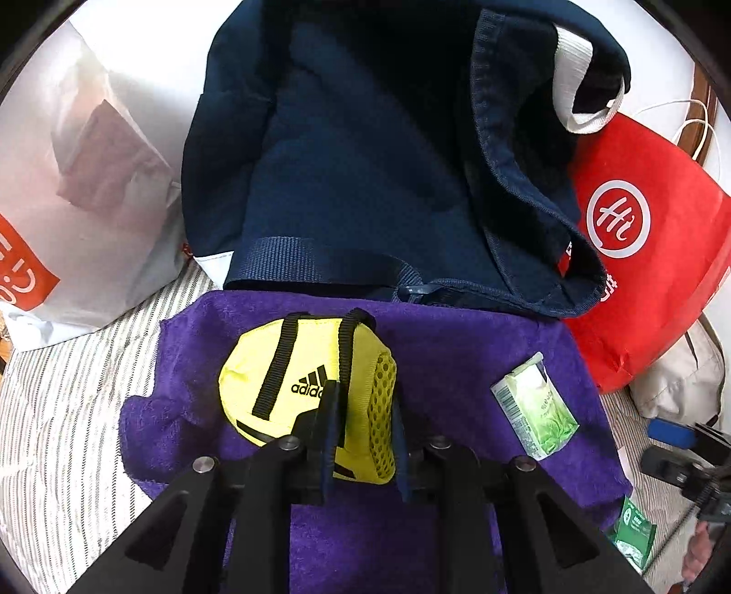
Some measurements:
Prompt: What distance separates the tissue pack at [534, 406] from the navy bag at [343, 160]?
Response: approx. 237 millimetres

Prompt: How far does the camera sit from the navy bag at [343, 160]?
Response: approx. 194 millimetres

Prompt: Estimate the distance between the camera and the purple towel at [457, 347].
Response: approx. 210 millimetres

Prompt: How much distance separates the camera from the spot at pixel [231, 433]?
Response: approx. 143 millimetres

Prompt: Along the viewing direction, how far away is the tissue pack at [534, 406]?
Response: approx. 170 millimetres

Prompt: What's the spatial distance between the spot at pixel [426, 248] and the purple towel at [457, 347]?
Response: approx. 84 millimetres

